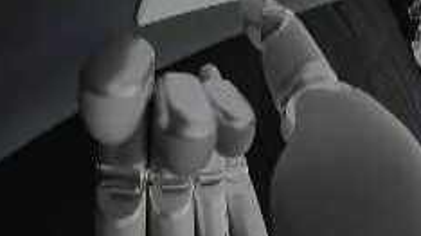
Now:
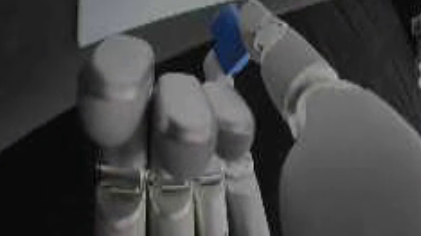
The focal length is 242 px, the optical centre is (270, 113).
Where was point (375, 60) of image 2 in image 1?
[375, 61]
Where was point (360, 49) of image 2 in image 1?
[361, 50]
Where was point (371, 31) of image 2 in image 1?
[370, 33]
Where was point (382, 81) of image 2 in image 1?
[383, 81]
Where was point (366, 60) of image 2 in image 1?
[366, 61]
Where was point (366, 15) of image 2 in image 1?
[364, 17]
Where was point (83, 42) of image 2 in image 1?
[141, 20]
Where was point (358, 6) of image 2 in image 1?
[357, 9]
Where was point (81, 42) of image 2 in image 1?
[140, 20]
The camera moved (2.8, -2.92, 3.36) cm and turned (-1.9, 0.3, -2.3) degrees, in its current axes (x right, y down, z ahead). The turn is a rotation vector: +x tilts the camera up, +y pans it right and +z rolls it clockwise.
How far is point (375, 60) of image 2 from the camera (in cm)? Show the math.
Same point in image 1: (375, 61)
Lens distortion: too large to triangulate
Depth ~ 169.3 cm
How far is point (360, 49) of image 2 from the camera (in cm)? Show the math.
Same point in image 1: (361, 50)
Lens distortion: too large to triangulate
Depth ~ 155.0 cm
